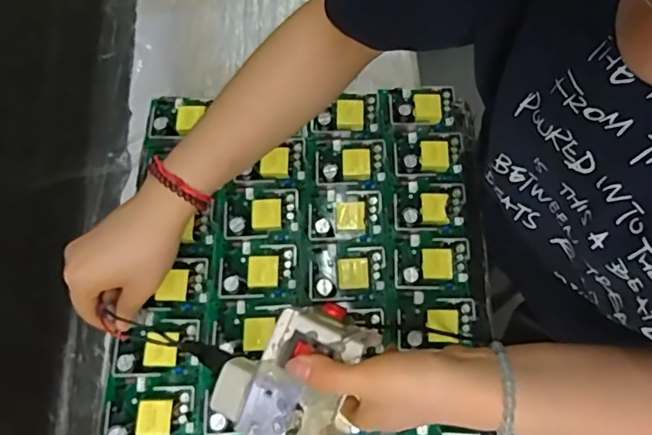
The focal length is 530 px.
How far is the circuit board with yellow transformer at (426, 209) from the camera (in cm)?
55.0
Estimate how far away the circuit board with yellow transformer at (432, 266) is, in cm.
52.4
